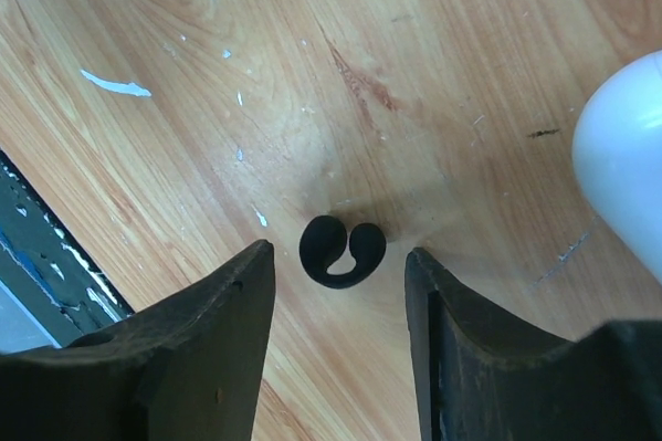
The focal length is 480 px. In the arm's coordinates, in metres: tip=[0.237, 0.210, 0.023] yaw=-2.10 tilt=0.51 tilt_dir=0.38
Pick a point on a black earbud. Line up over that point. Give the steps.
Black earbud: pixel (322, 248)
Going straight down, the gripper lands at: (343, 245)
Error right in the picture ≈ -0.006 m
Error up in the picture ≈ 0.000 m
Picture right, in the arm's axes = (cos(yaw), sin(yaw)) = (cos(-2.10), sin(-2.10)) = (-0.505, -0.863)
Picture up, in the arm's axes = (-sin(yaw), cos(yaw)) = (0.863, -0.505)
Move = error right * picture right + error up * picture up = -0.006 * (-0.505, -0.863) + 0.000 * (0.863, -0.505) = (0.003, 0.005) m
Target = tip + move = (0.237, 0.210) + (0.003, 0.005) = (0.240, 0.215) m
Distance to move = sqrt(0.003^2 + 0.005^2) = 0.006 m
Lined up to begin with (within 0.02 m)? 0.006 < 0.02, so yes
